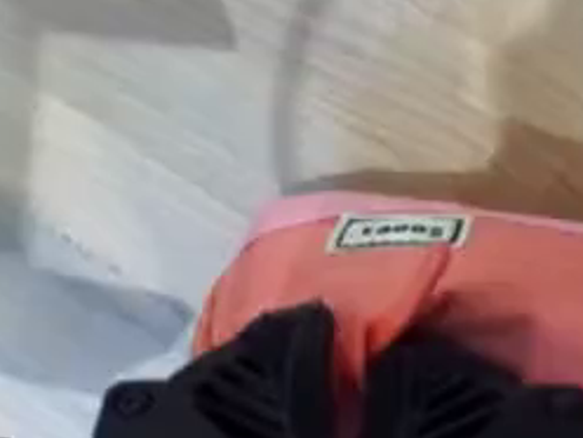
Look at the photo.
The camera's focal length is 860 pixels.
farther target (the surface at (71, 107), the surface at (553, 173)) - The surface at (71, 107).
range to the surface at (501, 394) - 163 millimeters.
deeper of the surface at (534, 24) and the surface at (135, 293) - The surface at (135, 293).
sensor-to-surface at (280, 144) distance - 285 millimeters.
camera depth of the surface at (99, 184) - 311 millimeters.
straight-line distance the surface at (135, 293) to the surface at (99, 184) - 42 millimeters.
